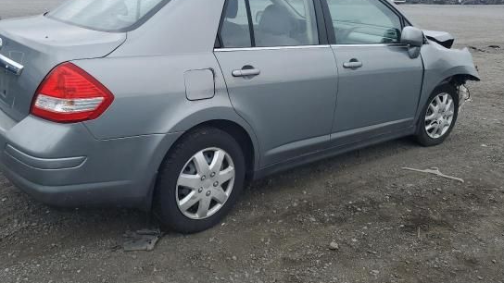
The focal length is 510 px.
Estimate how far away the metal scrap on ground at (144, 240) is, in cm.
318.8
